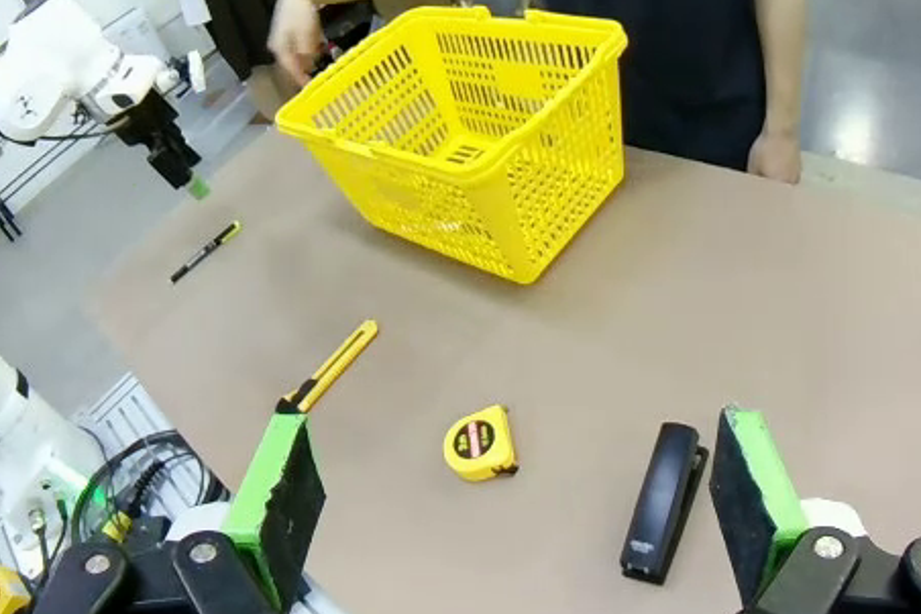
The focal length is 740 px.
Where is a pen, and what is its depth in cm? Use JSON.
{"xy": [233, 229], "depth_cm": 104.0}
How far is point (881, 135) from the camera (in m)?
2.110
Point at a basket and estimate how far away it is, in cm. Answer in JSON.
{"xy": [463, 127], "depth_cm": 99.6}
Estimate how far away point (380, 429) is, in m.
0.681
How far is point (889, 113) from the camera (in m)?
2.170
